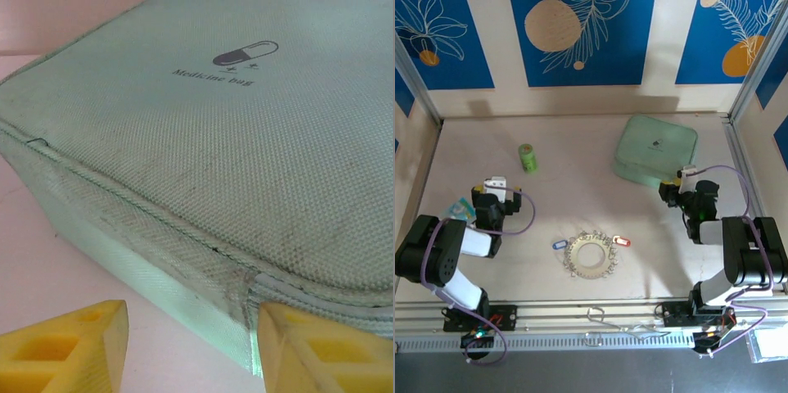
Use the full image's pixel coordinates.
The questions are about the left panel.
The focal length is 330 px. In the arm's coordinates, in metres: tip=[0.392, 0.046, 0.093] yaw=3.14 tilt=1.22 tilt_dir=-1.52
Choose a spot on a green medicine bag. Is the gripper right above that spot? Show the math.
Green medicine bag: pixel (275, 158)
Spot straight below the gripper: (219, 390)
Offset right in the picture ≈ 0.031 m
Offset up in the picture ≈ 0.053 m
Picture right, in the arm's axes = (cos(yaw), sin(yaw)) = (cos(3.14), sin(3.14)) = (-1.000, 0.002)
Picture up, in the arm's axes = (-sin(yaw), cos(yaw)) = (-0.002, -1.000)
Move = offset right × picture right + offset up × picture up = 0.031 × (-1.000, 0.002) + 0.053 × (-0.002, -1.000) = (-0.031, -0.053) m
Goal = tip + move = (0.392, 0.046) + (-0.031, -0.053) = (0.361, -0.007) m
Distance to move = √((-0.031)² + (-0.053)²) = 0.061 m
Lined up (within 0.02 m)? 0.061 ≥ 0.02, so no
